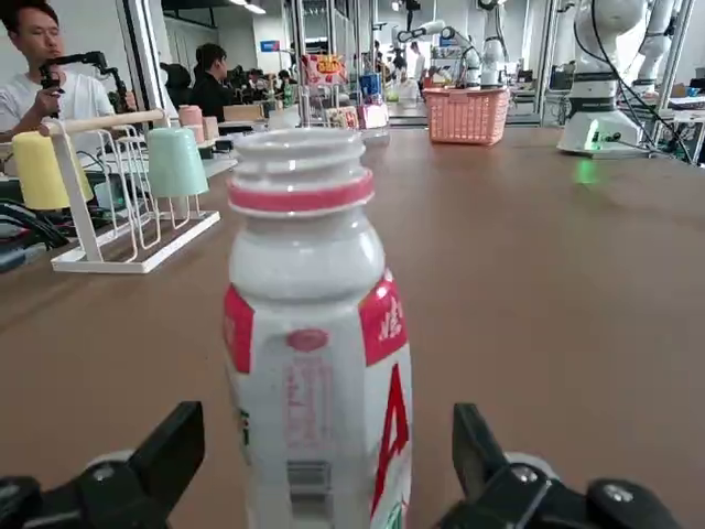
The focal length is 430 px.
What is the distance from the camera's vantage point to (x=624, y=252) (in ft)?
1.750

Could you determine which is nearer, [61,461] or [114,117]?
[61,461]

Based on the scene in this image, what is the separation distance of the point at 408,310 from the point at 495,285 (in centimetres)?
11.0

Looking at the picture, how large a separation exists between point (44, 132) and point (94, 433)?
35.2cm

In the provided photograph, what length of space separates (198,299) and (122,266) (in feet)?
0.466

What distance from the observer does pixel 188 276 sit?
1.698 feet

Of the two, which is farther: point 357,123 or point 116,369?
point 357,123

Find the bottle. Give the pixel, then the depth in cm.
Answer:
[317, 332], 10.9 cm

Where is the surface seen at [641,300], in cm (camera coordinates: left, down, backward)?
(-28.7, 3.0, -42.4)

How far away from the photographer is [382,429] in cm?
12.6

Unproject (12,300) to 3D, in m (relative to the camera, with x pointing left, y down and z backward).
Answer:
(0.383, 0.033, -0.474)

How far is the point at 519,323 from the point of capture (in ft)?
1.291

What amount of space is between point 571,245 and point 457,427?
0.514 meters

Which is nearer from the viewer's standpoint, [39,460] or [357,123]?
[39,460]

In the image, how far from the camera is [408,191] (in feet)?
2.854

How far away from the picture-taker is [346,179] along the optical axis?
10.8cm

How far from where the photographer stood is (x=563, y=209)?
2.328ft

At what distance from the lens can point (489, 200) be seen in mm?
785
